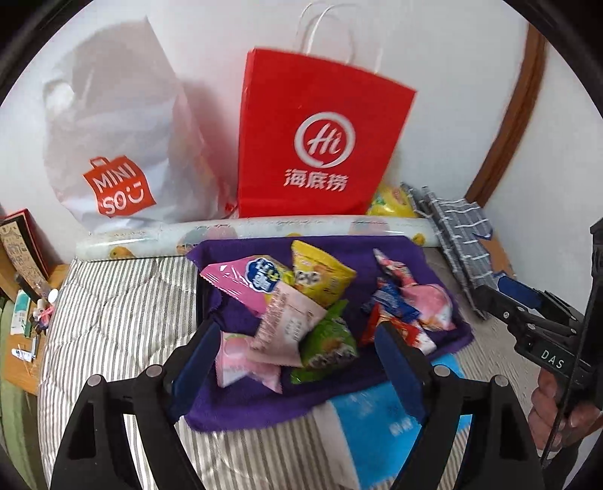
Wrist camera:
> Estimate the true distance between the spot at (x=169, y=278) and the spot at (x=134, y=280). [millimeters]
Measured in 3D, the distance from the spot at (x=169, y=278) to the spot at (x=134, y=280) is 52 millimetres.
> In this picture, how far from the camera is the spot at (x=349, y=264)? [millimeters]
As far as I can tell, the spot at (x=349, y=264) is 336 millimetres from the camera.
> How far from the spot at (x=349, y=264) is the spot at (x=139, y=131)? [millimeters]
The segment joining the spot at (x=139, y=131) and the spot at (x=349, y=264) has a length of 325 millimetres.
> The spot at (x=139, y=131) vs the spot at (x=215, y=251), which is nearer the lens?
Checking the spot at (x=139, y=131) against the spot at (x=215, y=251), the one with less depth is the spot at (x=139, y=131).
> Could you estimate how far the spot at (x=134, y=280) is from the camera? [millimeters]
Along the camera's viewing axis, the spot at (x=134, y=280) is 254 millimetres out.
> Could you estimate how far the spot at (x=220, y=408) is from the camera? [millimeters]
The range from the camera to the spot at (x=220, y=408) is 152 millimetres.
> how about the spot at (x=289, y=196), is it farther than 200 millimetres from the camera
Reply YES or NO.
YES
> The spot at (x=215, y=251) to the spot at (x=220, y=408), how far? [millimeters]
The spot at (x=215, y=251) and the spot at (x=220, y=408) sit about 185 millimetres from each other.
